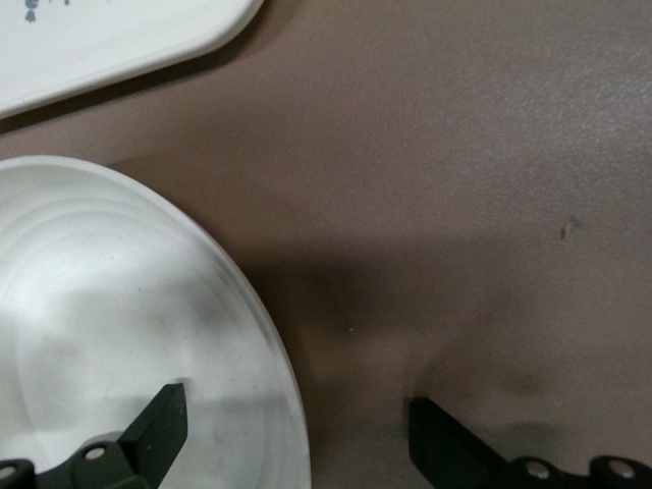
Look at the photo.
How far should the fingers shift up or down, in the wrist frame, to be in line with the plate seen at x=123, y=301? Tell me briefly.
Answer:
About 4.0 cm up.
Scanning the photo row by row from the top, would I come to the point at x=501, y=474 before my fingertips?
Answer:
No.
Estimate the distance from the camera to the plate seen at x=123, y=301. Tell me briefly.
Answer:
15.2 cm, roughly.
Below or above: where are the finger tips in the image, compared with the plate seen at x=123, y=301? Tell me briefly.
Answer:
In the image, the finger tips are below the plate seen at x=123, y=301.
